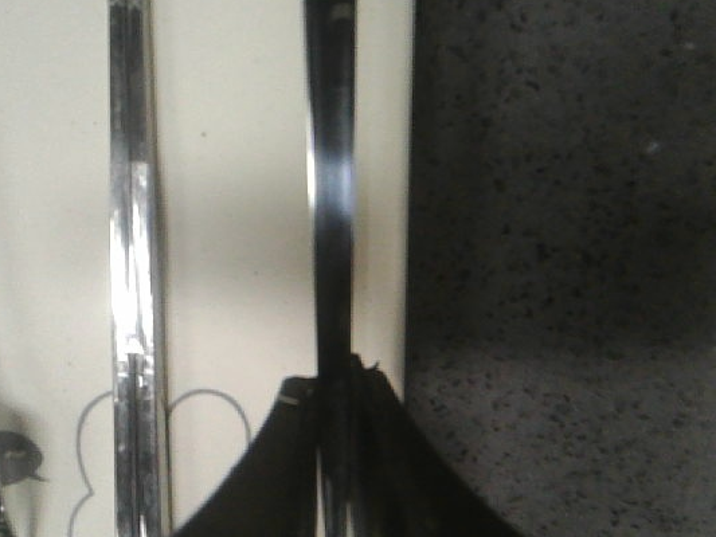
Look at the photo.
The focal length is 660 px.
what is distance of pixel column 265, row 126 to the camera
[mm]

158 mm

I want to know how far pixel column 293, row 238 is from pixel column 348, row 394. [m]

0.061 m

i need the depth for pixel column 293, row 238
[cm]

16.5 cm

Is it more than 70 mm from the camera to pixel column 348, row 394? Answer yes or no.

yes

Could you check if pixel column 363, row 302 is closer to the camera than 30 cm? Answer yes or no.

yes

